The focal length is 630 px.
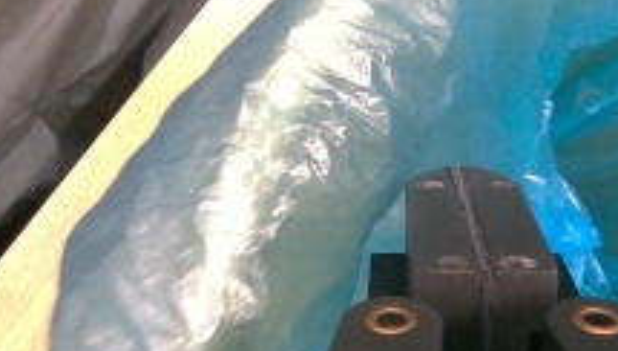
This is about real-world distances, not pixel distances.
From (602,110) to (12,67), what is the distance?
11.31 inches

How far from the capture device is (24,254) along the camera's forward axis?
0.266 m

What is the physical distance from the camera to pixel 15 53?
34.2 centimetres

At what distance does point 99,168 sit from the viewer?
0.892ft

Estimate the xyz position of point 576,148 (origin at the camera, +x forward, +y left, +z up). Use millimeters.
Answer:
(222, -100, 10)

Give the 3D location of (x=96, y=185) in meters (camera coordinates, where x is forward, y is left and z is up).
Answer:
(0.271, 0.085, -0.004)

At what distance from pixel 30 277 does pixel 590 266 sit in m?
0.220

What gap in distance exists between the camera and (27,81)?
1.145 ft

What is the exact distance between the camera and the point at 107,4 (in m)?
0.361

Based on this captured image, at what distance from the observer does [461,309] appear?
79mm

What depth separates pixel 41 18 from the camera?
34.6cm

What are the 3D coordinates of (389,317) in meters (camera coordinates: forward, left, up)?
(0.074, -0.010, -0.017)

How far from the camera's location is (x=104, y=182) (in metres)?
0.271

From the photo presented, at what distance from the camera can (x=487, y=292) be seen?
7.8 cm
